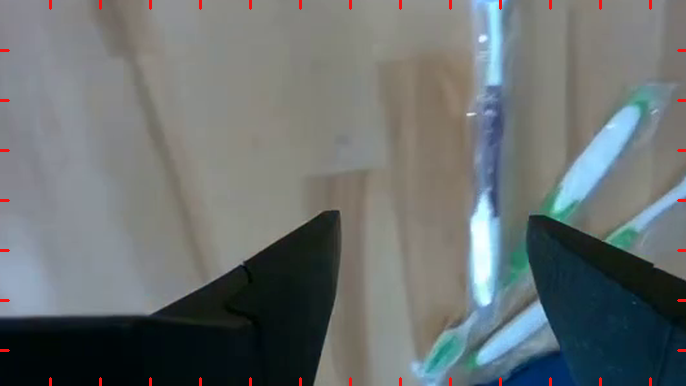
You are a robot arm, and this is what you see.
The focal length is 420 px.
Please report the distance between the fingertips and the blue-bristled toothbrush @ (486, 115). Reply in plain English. I estimate 0.100m.
